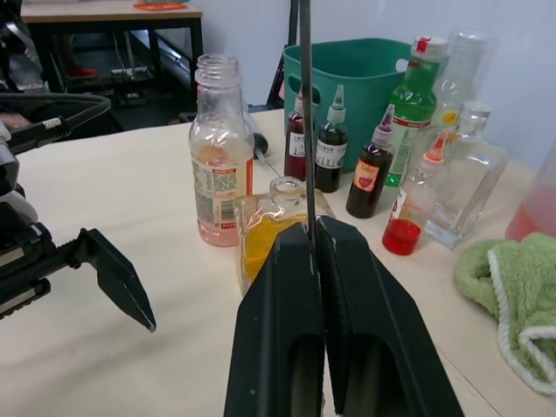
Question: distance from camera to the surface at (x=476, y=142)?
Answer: 13.8 inches.

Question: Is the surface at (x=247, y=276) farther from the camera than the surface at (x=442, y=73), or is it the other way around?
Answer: The surface at (x=442, y=73).

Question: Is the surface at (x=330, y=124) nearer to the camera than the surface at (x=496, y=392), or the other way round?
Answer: The surface at (x=496, y=392).

